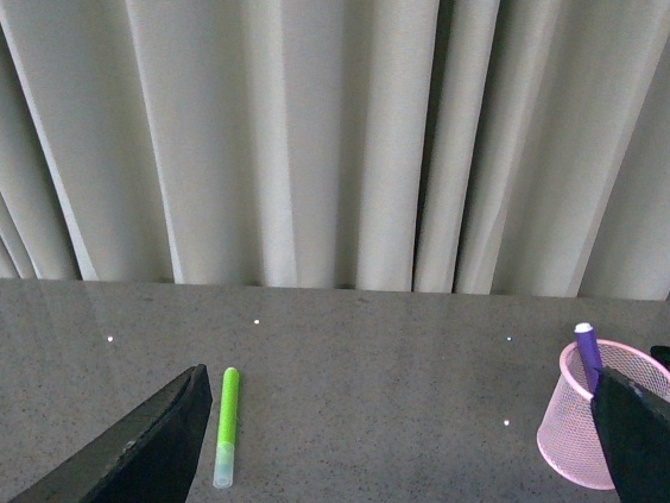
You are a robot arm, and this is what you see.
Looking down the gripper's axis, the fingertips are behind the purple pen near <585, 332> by twenty-five centimetres.
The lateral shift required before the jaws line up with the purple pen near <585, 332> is nineteen centimetres right.
